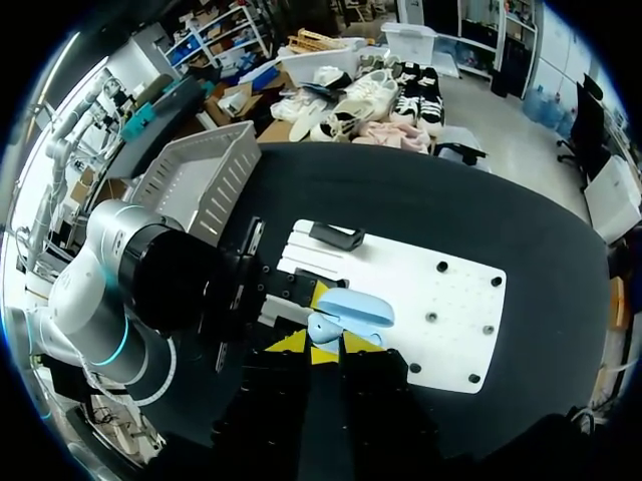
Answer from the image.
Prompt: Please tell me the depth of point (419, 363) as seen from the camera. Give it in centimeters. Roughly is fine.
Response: Roughly 20 cm.

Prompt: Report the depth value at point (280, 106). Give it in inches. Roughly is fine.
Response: 30 in.

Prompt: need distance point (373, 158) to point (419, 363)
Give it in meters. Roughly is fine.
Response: They're about 0.30 m apart.

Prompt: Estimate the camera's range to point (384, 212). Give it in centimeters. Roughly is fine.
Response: 28 cm, roughly.

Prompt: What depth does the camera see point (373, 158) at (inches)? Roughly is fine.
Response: Depth: 12 in.

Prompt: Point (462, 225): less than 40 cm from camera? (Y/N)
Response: Y

